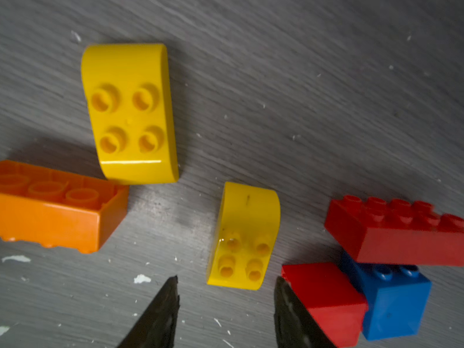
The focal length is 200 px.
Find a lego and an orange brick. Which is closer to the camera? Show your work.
Lego: at (244, 237), depth ≈ 10.6 cm
Orange brick: at (28, 206), depth ≈ 8.1 cm
Comparison: 8.1 < 10.6
Closer to the camera: orange brick
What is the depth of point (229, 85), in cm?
10.0
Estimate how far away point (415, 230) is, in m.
0.098
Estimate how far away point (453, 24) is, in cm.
10.0
